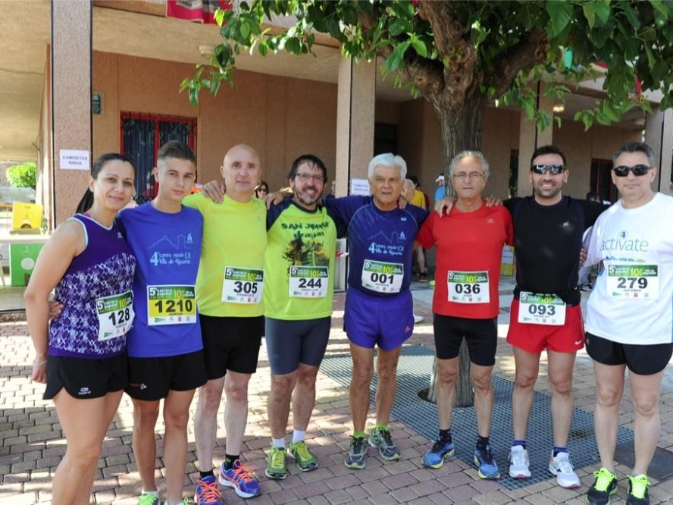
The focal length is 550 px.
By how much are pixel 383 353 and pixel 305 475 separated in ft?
2.95

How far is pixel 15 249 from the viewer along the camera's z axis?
28.0 feet

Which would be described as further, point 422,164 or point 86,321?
point 422,164

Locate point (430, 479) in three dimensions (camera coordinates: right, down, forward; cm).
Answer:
(58, 142, 344)

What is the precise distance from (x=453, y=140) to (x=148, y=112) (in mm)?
7489

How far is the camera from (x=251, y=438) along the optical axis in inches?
157

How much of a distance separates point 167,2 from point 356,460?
6.24 meters

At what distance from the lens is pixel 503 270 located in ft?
40.5

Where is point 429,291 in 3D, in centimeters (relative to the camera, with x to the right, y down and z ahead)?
(169, 71, 1001)

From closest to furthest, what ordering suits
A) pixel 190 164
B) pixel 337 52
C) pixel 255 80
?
pixel 190 164
pixel 337 52
pixel 255 80

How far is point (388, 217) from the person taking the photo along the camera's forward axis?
355cm

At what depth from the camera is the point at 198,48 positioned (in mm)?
9369

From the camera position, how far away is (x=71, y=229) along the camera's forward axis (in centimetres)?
243

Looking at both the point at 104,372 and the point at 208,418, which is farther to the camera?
the point at 208,418

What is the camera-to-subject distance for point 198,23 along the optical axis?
26.6ft

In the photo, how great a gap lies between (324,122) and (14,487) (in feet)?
32.8

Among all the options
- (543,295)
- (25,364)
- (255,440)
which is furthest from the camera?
(25,364)

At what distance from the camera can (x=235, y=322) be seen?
308cm

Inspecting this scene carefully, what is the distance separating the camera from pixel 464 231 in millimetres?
3449

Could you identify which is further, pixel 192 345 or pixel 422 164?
pixel 422 164

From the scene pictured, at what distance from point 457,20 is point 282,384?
9.11 ft

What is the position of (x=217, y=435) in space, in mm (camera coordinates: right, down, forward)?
(-855, 1322, 4021)

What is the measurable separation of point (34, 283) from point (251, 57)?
850 centimetres
